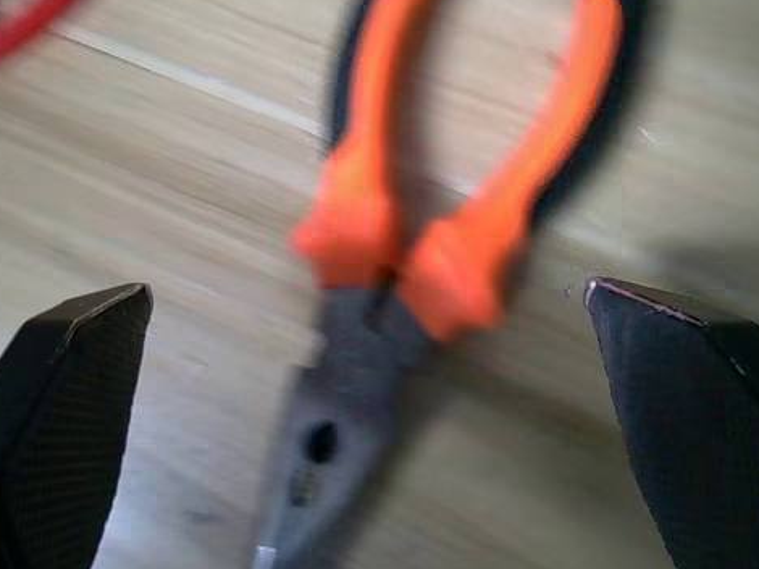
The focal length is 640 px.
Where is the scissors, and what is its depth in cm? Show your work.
Location: (393, 307)
Opposite edges: (302, 221), (500, 320)
Size in pixels = √((500 − 302)² + (320 − 221)²) = 221 px
True size ≈ 4.2 cm
Distance from the camera = focal length × true size / size in pixels = 640 × 4.2 / 221 = 12.2 cm
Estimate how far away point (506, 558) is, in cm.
12.4
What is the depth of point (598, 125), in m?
0.12
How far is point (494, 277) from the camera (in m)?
0.11
